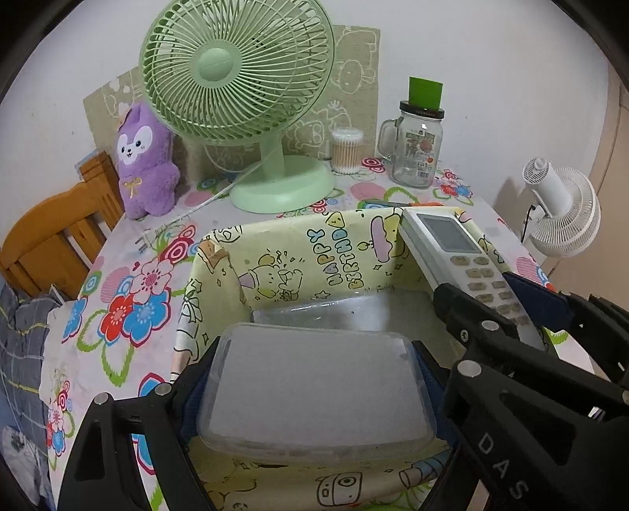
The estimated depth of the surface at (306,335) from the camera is 9.3cm.
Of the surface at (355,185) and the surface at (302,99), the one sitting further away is the surface at (355,185).
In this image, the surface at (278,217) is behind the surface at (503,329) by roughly 26.1cm.
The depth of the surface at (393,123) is 35.7cm.
